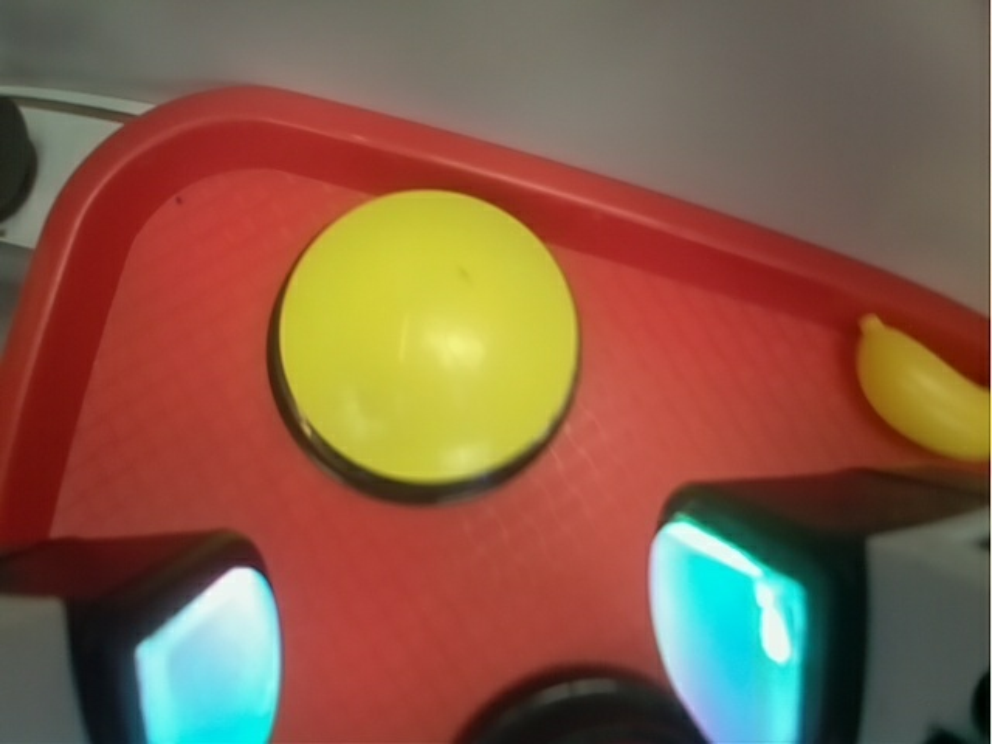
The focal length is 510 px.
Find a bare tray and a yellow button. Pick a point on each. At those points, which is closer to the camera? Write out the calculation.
Bare tray: at (93, 357), depth ~ 14.0 cm
Yellow button: at (427, 332), depth ~ 11.4 cm
Depths: 11.4 < 14.0
Closer to the camera: yellow button
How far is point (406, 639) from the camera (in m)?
0.14
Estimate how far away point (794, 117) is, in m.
0.12
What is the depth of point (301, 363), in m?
0.12
